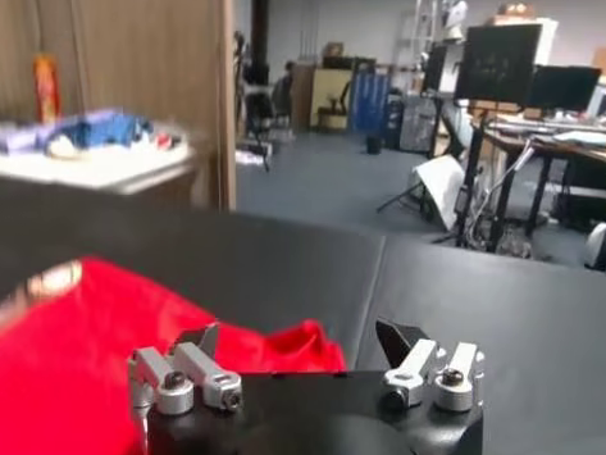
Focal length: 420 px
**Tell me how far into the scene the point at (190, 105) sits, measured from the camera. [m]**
The camera is 1.44 metres from the point at (190, 105).

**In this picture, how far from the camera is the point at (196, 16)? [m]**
Around 1.31 metres.

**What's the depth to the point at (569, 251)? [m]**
About 2.84 metres.

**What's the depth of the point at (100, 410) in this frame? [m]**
I'd say 0.24 metres.

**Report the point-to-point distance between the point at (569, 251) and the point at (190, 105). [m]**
Looks like 2.61 metres.

